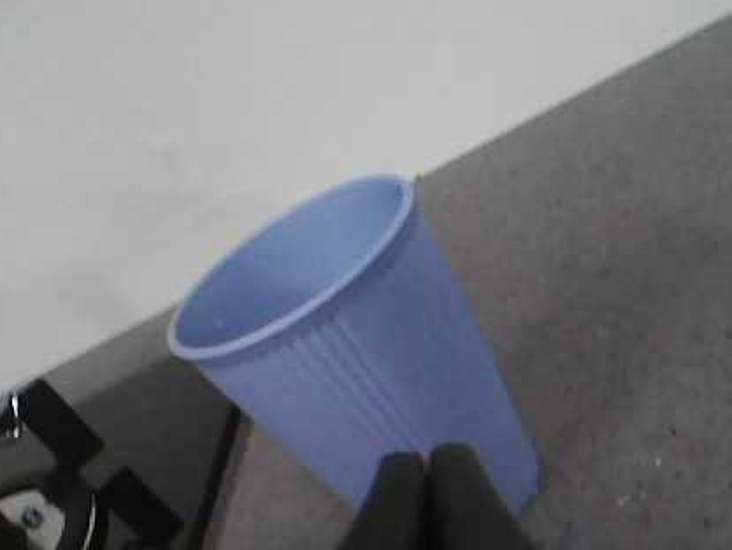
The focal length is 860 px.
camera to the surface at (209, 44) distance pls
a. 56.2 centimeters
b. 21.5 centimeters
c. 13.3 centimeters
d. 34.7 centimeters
a.
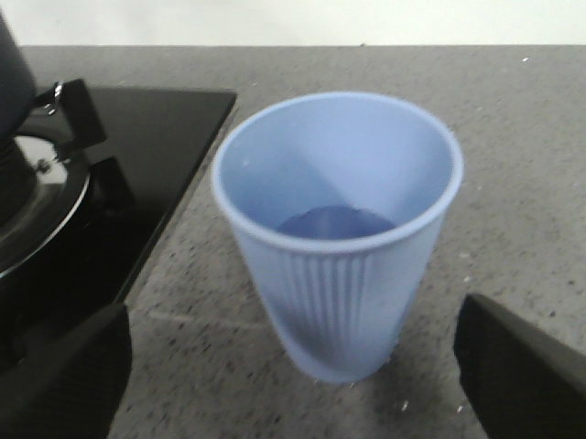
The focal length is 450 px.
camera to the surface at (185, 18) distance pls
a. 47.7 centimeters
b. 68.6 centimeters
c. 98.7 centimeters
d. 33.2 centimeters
a.
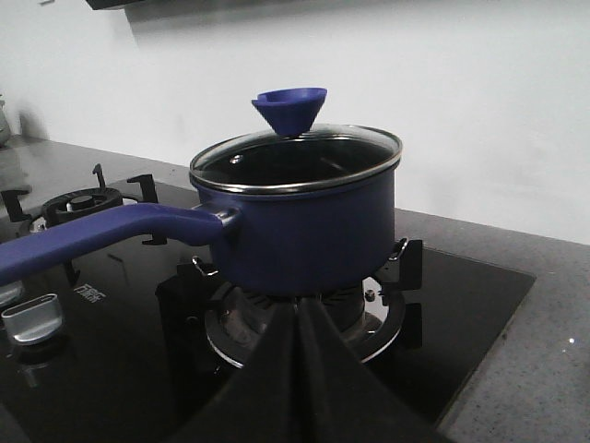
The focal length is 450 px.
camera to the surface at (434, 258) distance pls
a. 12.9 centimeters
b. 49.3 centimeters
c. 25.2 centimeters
b.
